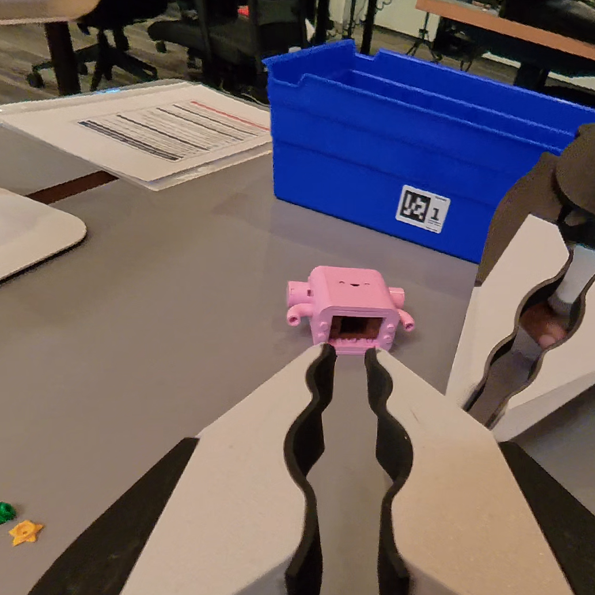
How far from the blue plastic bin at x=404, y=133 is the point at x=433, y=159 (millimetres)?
It comes to 29 mm.
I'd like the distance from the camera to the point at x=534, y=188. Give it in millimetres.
The point at x=534, y=188 sits about 207 mm away.
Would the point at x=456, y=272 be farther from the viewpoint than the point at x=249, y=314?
Yes.
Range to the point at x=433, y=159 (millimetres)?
373 mm.
